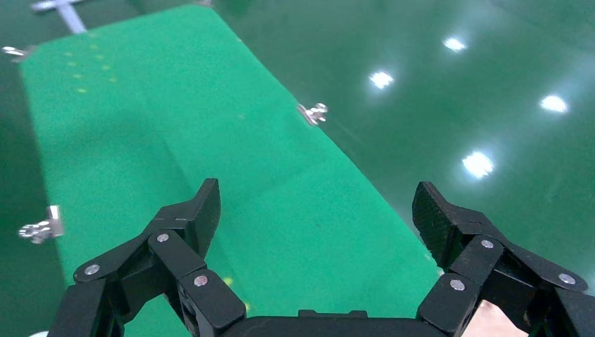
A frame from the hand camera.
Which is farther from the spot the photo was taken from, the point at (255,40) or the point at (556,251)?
point at (255,40)
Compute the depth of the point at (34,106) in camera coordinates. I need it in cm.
82.3
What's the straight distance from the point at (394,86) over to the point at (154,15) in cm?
82.8
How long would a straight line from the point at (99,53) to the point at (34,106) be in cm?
24.2
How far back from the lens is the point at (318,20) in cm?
97.5
